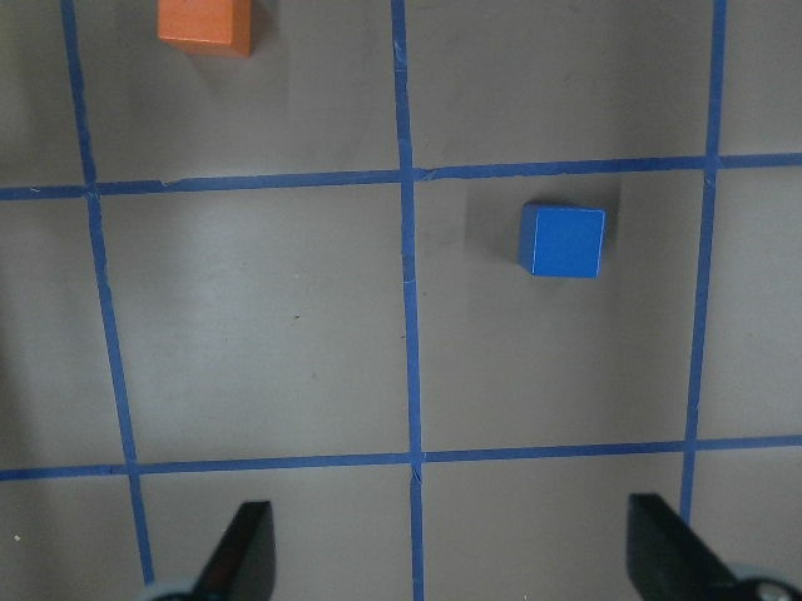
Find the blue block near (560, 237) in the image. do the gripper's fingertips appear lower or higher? The gripper's fingertips are lower in the image.
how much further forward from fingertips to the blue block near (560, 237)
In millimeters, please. About 262 millimeters.
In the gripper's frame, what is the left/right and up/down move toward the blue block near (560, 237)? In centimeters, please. The gripper should go 9.9 centimeters right and 8.0 centimeters up.
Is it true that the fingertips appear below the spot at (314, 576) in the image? No.
